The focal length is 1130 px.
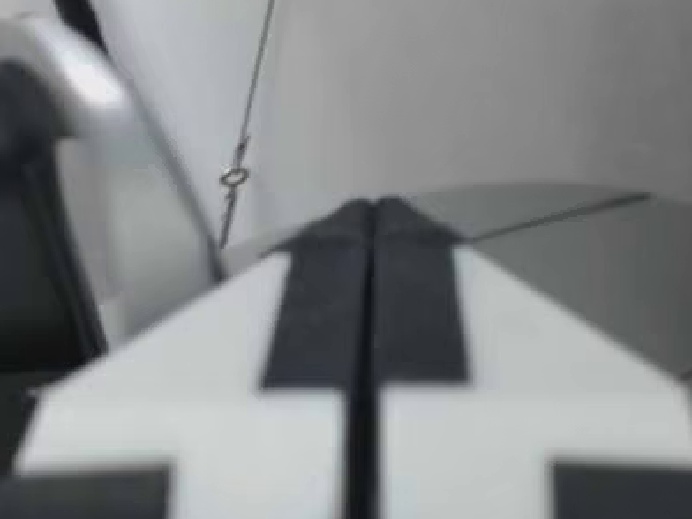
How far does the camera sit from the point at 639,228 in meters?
0.27

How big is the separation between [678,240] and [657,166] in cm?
8.9

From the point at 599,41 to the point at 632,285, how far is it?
12.4 cm

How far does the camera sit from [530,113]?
1.260 feet

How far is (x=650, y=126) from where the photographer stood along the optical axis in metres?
0.34

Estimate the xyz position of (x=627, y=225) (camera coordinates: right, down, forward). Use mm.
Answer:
(68, -8, 270)

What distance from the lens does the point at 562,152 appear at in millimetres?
378

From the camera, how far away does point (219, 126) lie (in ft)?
2.03

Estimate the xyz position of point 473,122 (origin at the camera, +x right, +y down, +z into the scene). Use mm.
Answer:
(47, -50, 413)

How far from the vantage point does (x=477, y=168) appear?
42.4cm

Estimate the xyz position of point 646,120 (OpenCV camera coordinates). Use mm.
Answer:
(91, -42, 337)

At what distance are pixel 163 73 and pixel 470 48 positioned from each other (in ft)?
0.99

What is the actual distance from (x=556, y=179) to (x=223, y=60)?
0.25m

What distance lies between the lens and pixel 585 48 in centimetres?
34.7

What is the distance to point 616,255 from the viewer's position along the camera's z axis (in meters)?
0.25

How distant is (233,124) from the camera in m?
0.60

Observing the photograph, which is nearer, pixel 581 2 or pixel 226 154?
pixel 581 2

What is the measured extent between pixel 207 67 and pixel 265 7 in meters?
0.09

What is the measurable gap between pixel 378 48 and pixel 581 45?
117mm
